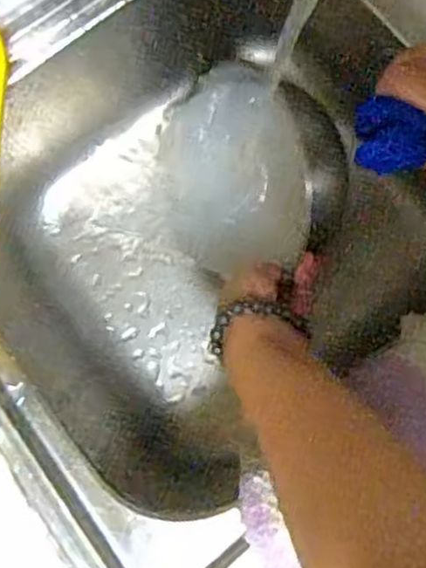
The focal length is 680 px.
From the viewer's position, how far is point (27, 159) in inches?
26.22

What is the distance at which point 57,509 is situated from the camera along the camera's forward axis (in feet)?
1.582

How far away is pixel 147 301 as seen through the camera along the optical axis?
0.686m

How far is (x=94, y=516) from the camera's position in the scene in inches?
19.10

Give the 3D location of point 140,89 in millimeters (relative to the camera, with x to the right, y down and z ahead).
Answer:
(-74, -195, 677)

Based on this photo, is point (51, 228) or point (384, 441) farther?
point (51, 228)

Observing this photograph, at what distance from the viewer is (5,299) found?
678 millimetres

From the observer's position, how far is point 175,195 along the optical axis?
2.227 feet

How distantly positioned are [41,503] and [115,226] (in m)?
0.283

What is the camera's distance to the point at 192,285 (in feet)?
2.250

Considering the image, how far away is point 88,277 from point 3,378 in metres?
0.203

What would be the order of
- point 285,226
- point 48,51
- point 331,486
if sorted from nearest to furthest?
point 331,486
point 48,51
point 285,226

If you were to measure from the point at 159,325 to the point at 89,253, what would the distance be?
0.320 ft

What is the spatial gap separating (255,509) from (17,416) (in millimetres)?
166

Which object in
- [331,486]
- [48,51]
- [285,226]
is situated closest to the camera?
[331,486]

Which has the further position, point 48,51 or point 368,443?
point 48,51

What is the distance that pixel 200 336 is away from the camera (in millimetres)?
681

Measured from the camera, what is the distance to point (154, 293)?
68.7cm

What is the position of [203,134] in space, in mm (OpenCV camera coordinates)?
(-9, -141, 639)

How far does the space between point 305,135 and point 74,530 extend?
1.049 ft

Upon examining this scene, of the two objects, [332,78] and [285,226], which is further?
[285,226]

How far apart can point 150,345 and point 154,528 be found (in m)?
0.218

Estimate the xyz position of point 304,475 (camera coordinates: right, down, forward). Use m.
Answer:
(0.046, 0.091, 0.355)
